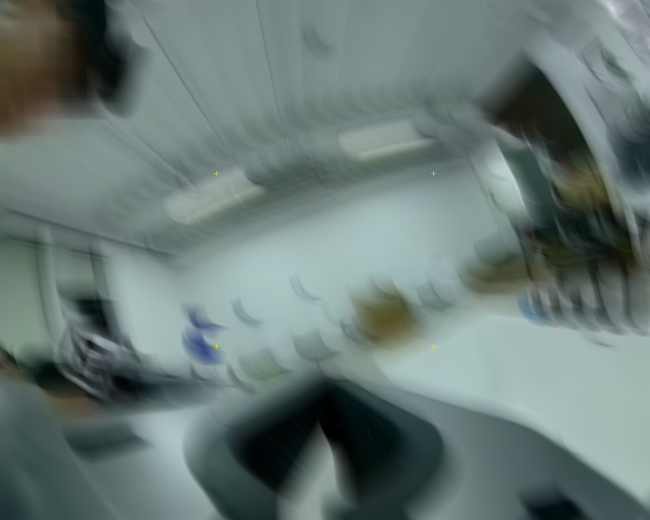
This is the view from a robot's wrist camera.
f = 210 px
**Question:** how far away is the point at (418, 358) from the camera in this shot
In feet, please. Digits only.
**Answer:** 3.4

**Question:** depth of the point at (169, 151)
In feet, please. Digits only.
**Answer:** 6.1

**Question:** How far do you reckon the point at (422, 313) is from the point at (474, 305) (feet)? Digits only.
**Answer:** 2.6

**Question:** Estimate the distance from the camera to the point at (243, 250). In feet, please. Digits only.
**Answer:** 12.4

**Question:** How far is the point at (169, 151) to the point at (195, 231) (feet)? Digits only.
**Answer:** 7.4

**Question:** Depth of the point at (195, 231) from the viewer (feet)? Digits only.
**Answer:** 12.5

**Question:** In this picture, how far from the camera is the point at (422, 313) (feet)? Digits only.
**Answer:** 10.0

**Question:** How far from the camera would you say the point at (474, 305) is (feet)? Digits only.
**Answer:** 8.4

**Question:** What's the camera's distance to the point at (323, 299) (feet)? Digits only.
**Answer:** 12.0

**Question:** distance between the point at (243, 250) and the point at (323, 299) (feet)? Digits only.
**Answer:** 5.7

